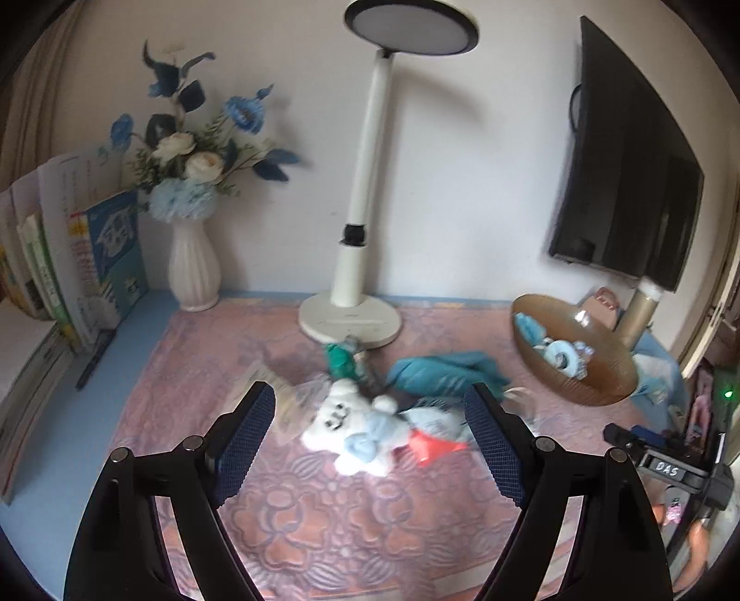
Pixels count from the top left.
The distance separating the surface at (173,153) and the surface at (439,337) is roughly 0.473 m.
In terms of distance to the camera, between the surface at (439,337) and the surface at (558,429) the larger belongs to the surface at (439,337).
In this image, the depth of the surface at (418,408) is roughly 0.241 m.
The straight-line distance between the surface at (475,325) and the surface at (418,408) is 0.286 m.
